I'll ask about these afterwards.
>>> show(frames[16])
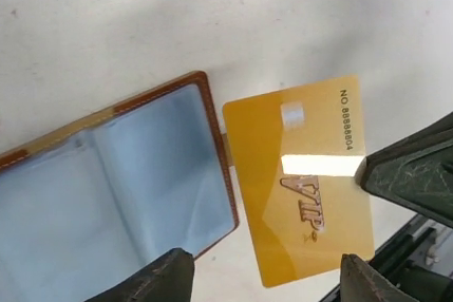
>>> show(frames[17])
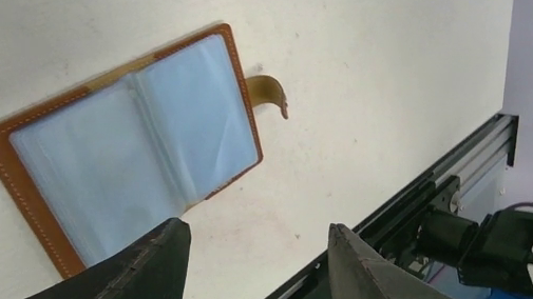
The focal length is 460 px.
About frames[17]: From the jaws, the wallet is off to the left as seen in the photo.
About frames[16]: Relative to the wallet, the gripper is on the right.
